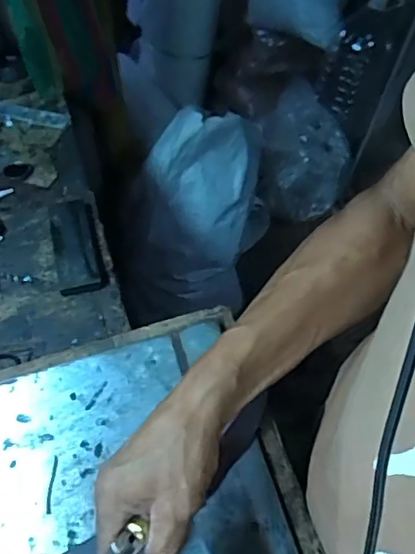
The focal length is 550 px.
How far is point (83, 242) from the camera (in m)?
0.69
